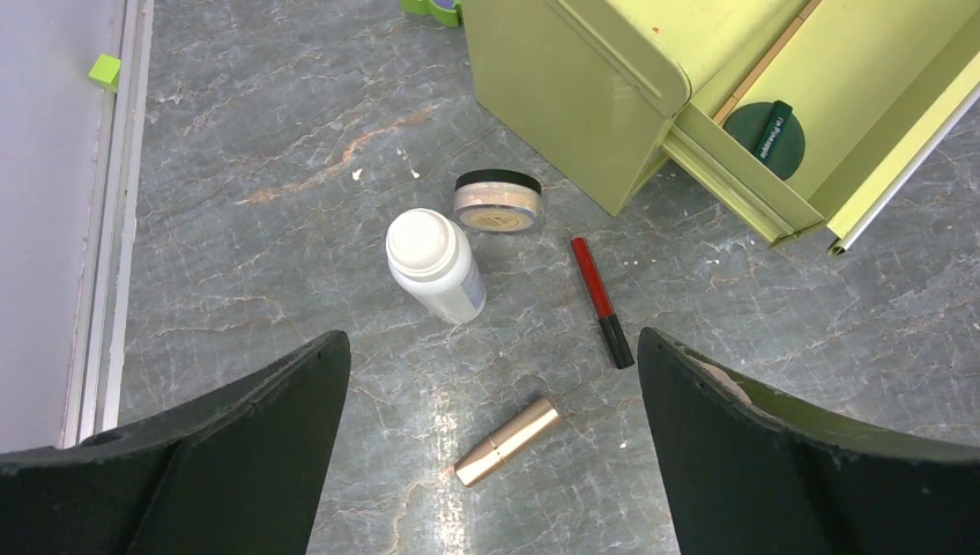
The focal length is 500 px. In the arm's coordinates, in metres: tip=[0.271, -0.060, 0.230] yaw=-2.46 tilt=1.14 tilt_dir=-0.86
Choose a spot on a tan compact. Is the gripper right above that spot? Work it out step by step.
Tan compact: at (498, 193)
Going straight down, the gripper lands at: (510, 380)
Error right in the picture ≈ -0.005 m
Error up in the picture ≈ 0.117 m
Picture right, in the arm's axes = (cos(yaw), sin(yaw)) = (cos(-2.46), sin(-2.46)) = (-0.777, -0.630)
Picture up, in the arm's axes = (-sin(yaw), cos(yaw)) = (0.630, -0.777)
Move = error right × picture right + error up × picture up = -0.005 × (-0.777, -0.630) + 0.117 × (0.630, -0.777) = (0.078, -0.088) m
Goal = tip + move = (0.271, -0.060) + (0.078, -0.088) = (0.349, -0.148) m
Distance to move = √(0.078² + (-0.088)²) = 0.118 m
Lined up (within 0.02 m)? 0.118 ≥ 0.02, so no
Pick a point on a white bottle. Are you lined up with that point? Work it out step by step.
White bottle: at (433, 268)
Going straight down, the gripper lands at: (510, 380)
Error right in the picture ≈ -0.032 m
Error up in the picture ≈ 0.045 m
Picture right, in the arm's axes = (cos(yaw), sin(yaw)) = (cos(-2.46), sin(-2.46)) = (-0.777, -0.630)
Picture up, in the arm's axes = (-sin(yaw), cos(yaw)) = (0.630, -0.777)
Move = error right × picture right + error up × picture up = -0.032 × (-0.777, -0.630) + 0.045 × (0.630, -0.777) = (0.053, -0.015) m
Goal = tip + move = (0.271, -0.060) + (0.053, -0.015) = (0.324, -0.075) m
Distance to move = √(0.053² + (-0.015)²) = 0.055 m
Lined up (within 0.02 m)? 0.055 ≥ 0.02, so no
